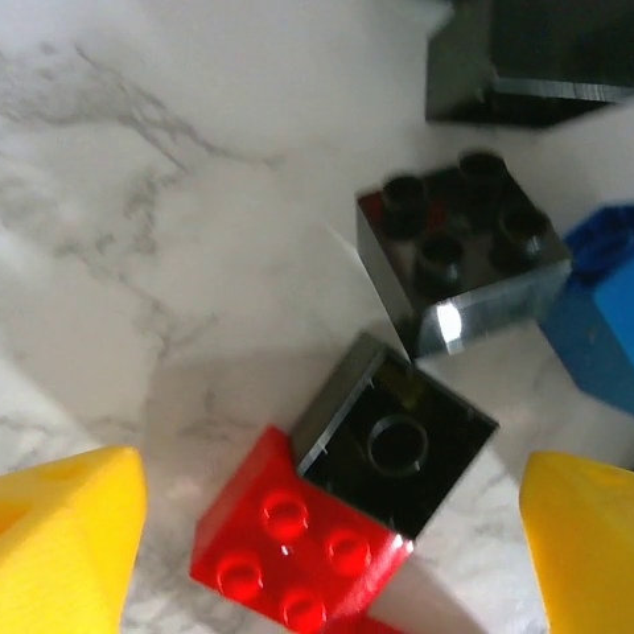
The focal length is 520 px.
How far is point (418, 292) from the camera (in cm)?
9.2
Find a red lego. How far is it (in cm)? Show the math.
Position in the image: (291, 554)
Edge pixels: (221, 492), (367, 604)
Size in the image = sqrt((367 - 221)^2 + (604 - 492)^2) = 184 px
True size: about 4.1 cm
Distance = focal length * true size / size in the image = 520 * 4.1 / 184 = 11.6 cm
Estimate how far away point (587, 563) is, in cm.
7.3
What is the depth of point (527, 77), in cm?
8.9
